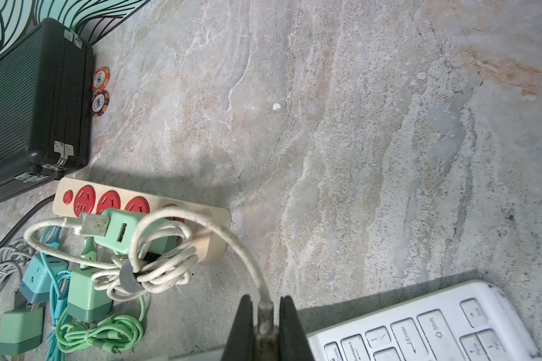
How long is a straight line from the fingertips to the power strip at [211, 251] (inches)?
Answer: 4in
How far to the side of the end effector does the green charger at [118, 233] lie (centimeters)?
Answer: 11cm left
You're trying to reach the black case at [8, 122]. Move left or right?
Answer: left
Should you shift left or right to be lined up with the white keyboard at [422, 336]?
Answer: right
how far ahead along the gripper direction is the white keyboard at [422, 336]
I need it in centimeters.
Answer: 3cm
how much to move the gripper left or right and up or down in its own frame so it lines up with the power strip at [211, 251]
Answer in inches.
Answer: 2in left and 2in down
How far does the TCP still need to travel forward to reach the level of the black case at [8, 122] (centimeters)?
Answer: 24cm
